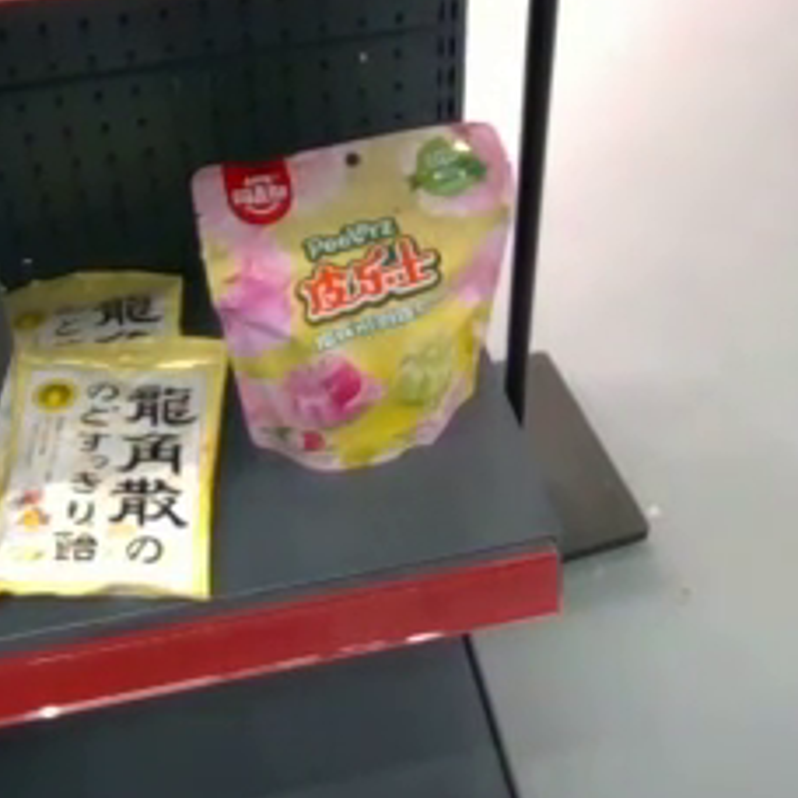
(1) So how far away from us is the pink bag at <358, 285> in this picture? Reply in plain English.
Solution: It's 631 mm away.
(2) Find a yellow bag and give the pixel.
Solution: <99, 442>
